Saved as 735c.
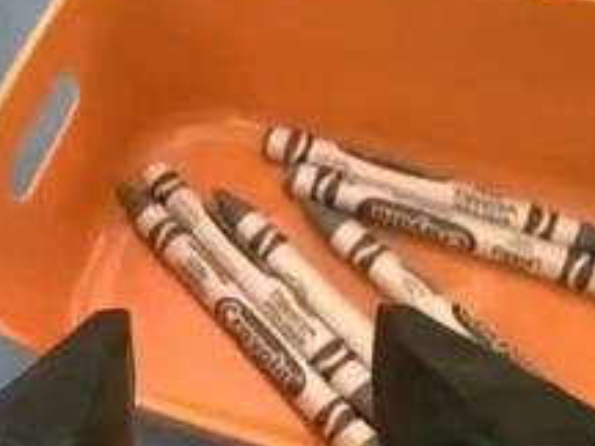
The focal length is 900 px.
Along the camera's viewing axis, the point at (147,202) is 22.5 centimetres out.
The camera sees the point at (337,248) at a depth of 22.1 centimetres.
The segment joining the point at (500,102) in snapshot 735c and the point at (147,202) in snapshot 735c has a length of 8.8 centimetres.
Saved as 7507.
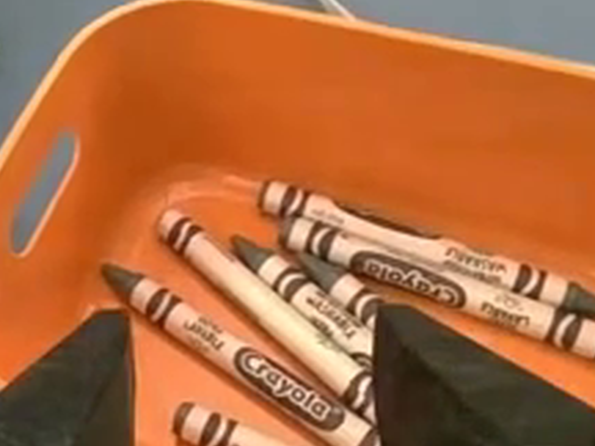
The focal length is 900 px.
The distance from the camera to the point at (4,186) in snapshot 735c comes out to 18.2 centimetres.
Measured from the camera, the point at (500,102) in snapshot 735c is 21.8 centimetres away.
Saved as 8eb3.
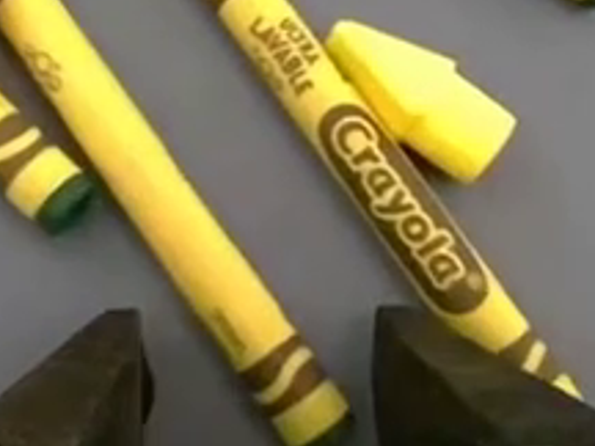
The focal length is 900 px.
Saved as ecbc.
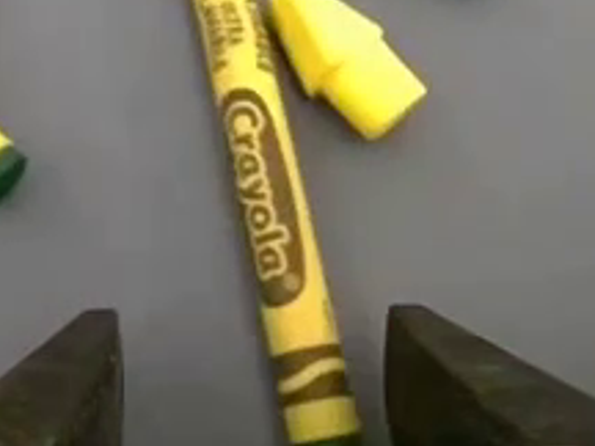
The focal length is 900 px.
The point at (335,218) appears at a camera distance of 12.3 centimetres.
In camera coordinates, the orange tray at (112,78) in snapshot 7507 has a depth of 21.1 centimetres.
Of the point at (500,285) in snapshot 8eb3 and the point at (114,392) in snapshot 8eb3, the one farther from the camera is the point at (500,285) in snapshot 8eb3.
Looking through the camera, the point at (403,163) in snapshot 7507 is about 23.1 centimetres away.
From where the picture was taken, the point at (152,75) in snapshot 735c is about 22.4 centimetres away.
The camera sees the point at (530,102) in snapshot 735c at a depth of 21.6 centimetres.
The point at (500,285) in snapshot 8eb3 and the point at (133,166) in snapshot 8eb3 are 4.8 centimetres apart.
